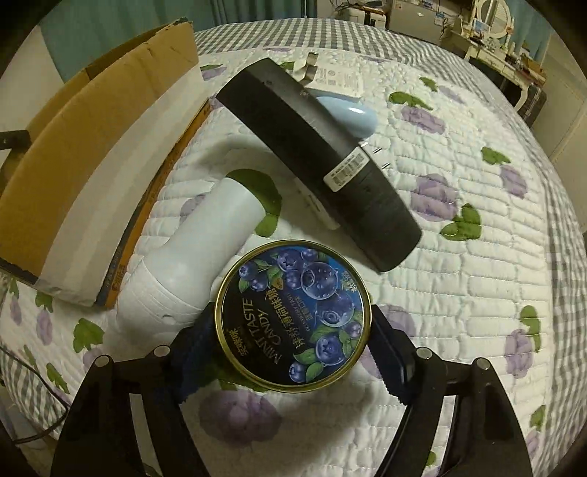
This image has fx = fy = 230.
Input: Depth-wise, pixel x=418, y=168 or the round blueberry candy tin at pixel x=294, y=316: which comes first?
1. the round blueberry candy tin at pixel x=294, y=316
2. pixel x=418, y=168
Output: 1
Input: What's the distance to the quilt at pixel x=477, y=294 from the camera position?
1. 0.119 m
2. 0.186 m
Output: 1
Input: need distance the round blueberry candy tin at pixel x=294, y=316 to the quilt at pixel x=477, y=294
1. 0.514 m
2. 0.067 m
3. 0.260 m
4. 0.132 m
Output: 4
Input: From the viewpoint of this shot, is pixel x=368, y=407 under 0.21 m away?
1. No
2. Yes
Output: 2
Input: 0.2 m — is pixel x=373, y=118 closer than that to the camera?
1. No
2. Yes
Output: 2
